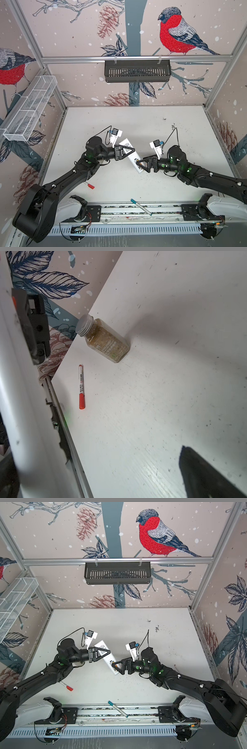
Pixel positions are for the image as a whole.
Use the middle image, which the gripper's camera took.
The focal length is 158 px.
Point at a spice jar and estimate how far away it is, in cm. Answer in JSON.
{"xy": [103, 340], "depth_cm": 31.5}
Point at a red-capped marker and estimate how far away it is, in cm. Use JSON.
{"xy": [81, 387], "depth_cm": 42.7}
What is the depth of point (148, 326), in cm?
33.3
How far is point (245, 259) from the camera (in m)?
0.233
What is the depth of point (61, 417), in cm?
46.3
